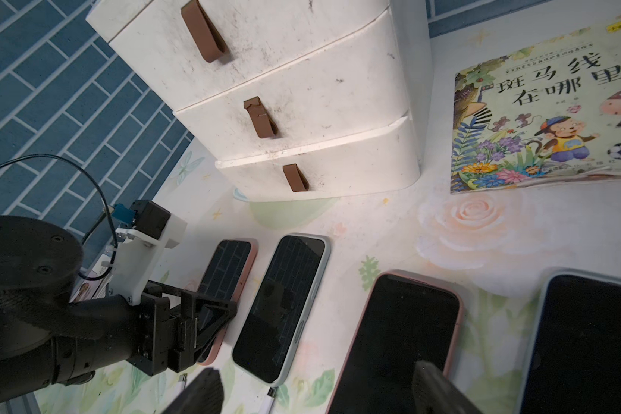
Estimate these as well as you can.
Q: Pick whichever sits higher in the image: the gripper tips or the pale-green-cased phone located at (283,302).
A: the pale-green-cased phone located at (283,302)
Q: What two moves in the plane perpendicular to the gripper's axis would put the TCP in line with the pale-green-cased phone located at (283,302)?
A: left: 32 mm and down: 100 mm
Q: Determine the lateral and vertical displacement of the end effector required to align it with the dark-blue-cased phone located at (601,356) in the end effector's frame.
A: right: 174 mm and down: 42 mm
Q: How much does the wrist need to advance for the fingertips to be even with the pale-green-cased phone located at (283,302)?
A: 152 mm
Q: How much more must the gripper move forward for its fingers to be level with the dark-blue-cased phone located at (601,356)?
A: 43 mm
